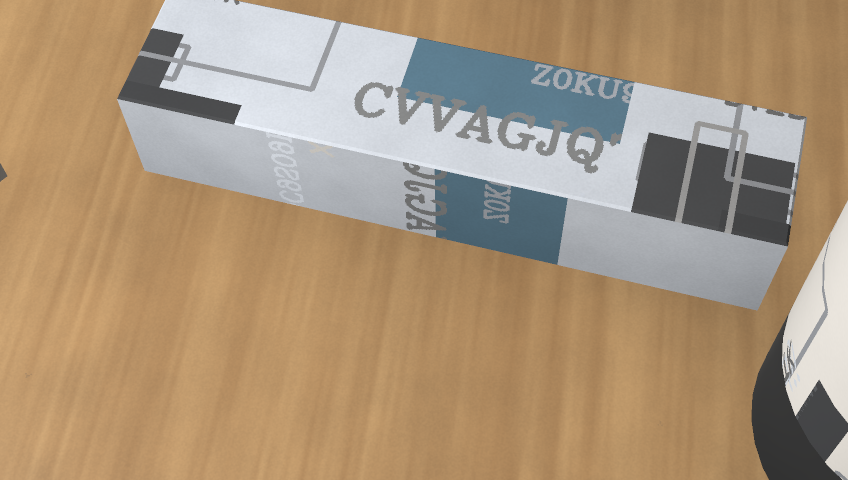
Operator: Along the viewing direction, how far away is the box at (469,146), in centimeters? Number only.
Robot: 37.1
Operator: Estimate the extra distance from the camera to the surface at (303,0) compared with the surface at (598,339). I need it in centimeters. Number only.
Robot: 7.0
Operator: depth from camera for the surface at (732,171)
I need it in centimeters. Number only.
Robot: 36.5
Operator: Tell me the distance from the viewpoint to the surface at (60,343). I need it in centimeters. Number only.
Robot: 38.8
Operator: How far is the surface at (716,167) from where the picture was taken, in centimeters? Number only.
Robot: 36.6
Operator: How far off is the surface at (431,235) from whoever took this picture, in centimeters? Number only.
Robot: 40.3
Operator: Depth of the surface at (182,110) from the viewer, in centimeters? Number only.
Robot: 38.0
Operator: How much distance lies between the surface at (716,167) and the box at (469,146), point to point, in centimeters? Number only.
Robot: 7.3
